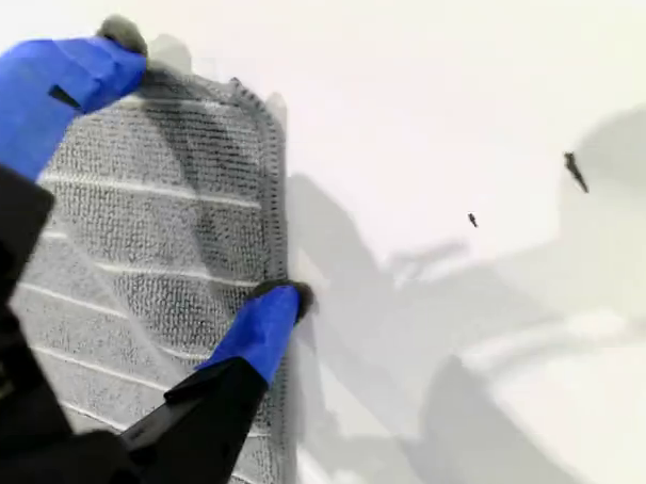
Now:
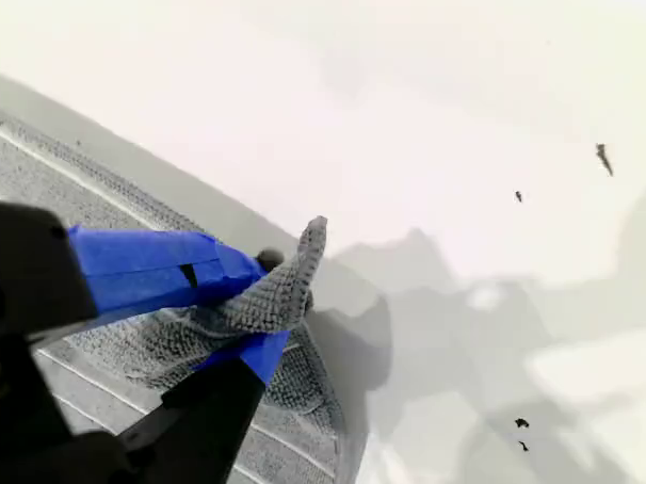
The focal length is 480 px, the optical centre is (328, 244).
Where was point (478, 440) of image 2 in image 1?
out of view
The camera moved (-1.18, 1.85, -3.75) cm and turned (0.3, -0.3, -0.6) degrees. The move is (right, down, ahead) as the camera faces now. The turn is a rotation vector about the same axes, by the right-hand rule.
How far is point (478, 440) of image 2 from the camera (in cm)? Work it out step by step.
Match in image 1: out of view, so can't triangulate
Estimated depth: about 18.1 cm
